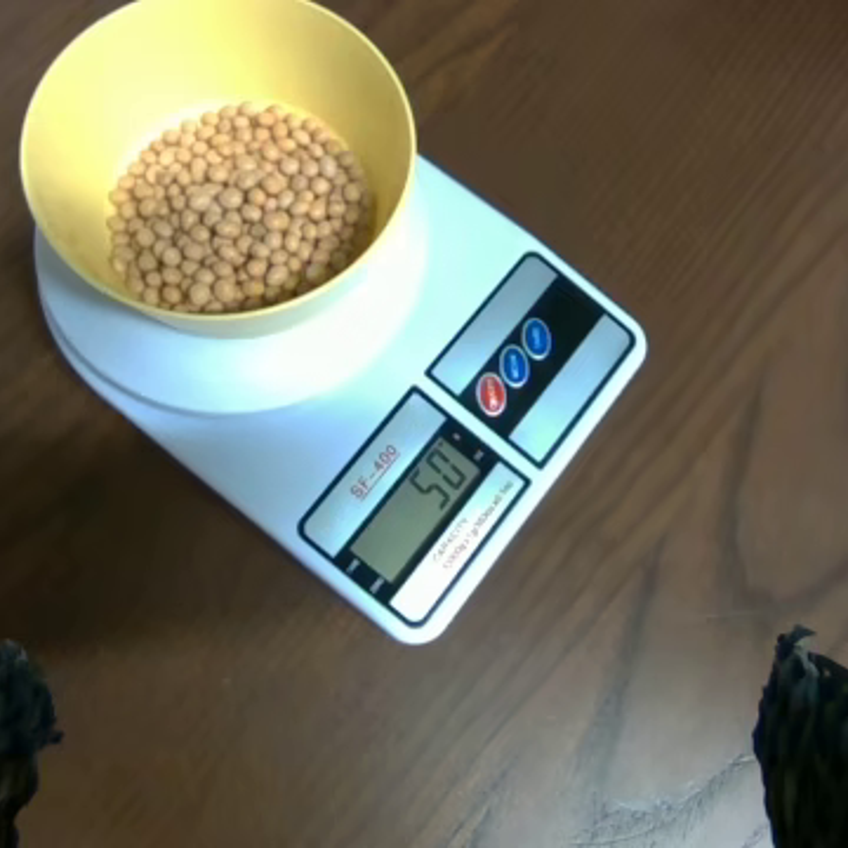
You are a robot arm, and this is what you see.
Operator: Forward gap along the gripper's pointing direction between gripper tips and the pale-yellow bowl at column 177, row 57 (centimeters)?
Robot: 22.1 cm
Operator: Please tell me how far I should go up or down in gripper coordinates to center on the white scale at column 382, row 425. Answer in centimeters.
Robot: down by 4.9 cm
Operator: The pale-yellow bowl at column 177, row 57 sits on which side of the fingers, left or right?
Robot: left
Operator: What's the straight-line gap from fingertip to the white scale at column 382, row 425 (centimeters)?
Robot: 18.3 cm
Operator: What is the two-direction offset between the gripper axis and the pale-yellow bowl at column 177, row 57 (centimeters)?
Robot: left by 8.0 cm, then up by 7.1 cm
